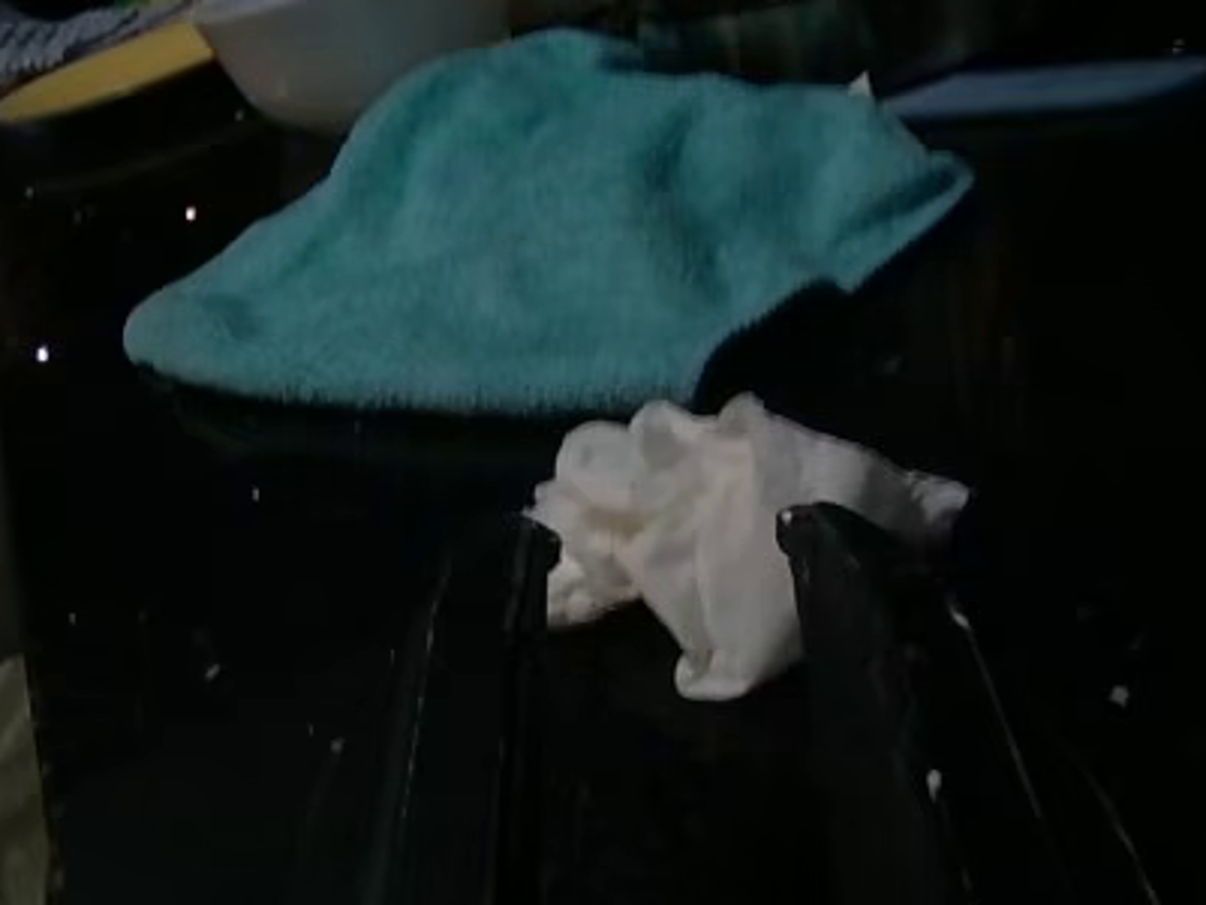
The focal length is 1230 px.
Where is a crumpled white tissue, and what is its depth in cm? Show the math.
Position in the image: (714, 521)
Edge pixels: (673, 680), (783, 419)
Span in pixels = √((783 - 673)² + (680 - 419)²) = 283 px
Physical span ≈ 3.8 cm
Distance = focal length · physical span / span in pixels = 1230 · 3.8 / 283 = 16.5 cm
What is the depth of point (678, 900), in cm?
13.4
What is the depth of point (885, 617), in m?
0.083
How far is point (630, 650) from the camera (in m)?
0.172
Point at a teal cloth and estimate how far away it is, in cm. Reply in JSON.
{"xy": [548, 217], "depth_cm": 28.2}
